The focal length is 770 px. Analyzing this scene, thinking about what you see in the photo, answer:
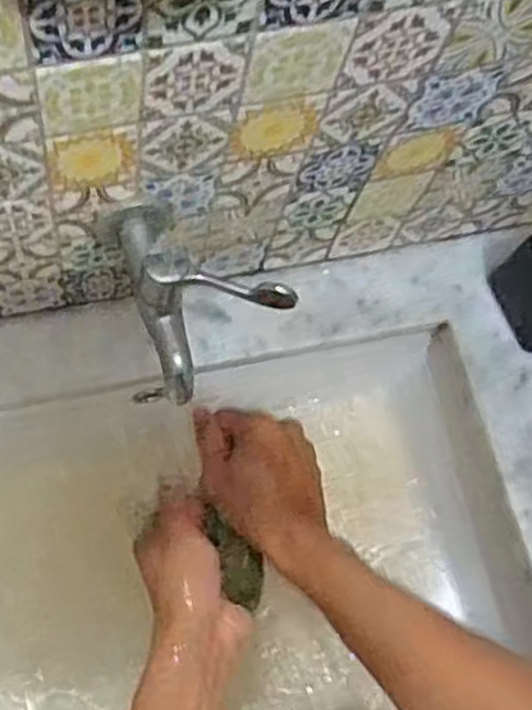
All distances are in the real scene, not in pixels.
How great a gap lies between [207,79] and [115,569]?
401mm

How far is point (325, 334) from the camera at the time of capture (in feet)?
1.89

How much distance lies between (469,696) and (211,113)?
323mm

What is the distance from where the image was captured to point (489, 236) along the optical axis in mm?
627

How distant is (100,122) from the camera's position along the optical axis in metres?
0.37

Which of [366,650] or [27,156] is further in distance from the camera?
[366,650]

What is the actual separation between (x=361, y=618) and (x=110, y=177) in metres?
0.29

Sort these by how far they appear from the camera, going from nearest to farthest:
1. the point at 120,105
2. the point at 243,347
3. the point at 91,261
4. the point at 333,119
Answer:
the point at 120,105 < the point at 333,119 < the point at 91,261 < the point at 243,347

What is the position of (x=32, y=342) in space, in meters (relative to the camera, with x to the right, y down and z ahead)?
(-0.169, -0.010, 0.538)

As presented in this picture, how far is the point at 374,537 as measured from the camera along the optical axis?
0.68 metres

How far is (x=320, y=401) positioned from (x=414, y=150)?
262mm

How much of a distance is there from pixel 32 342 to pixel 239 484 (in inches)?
7.08

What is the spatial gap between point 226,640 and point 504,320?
312 mm

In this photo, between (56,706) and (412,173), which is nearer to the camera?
(412,173)

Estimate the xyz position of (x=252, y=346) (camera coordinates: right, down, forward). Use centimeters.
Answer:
(-1.2, -0.6, 56.6)

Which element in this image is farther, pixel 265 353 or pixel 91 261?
pixel 265 353

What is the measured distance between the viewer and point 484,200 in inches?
22.86

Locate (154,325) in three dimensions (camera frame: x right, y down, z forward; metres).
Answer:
(-0.065, -0.017, 0.438)

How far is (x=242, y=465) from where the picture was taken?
0.52 meters

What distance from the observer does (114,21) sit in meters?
0.31

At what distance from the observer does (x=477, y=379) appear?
23.30 inches

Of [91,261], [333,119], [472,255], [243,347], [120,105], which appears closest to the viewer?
[120,105]

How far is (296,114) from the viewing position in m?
0.41
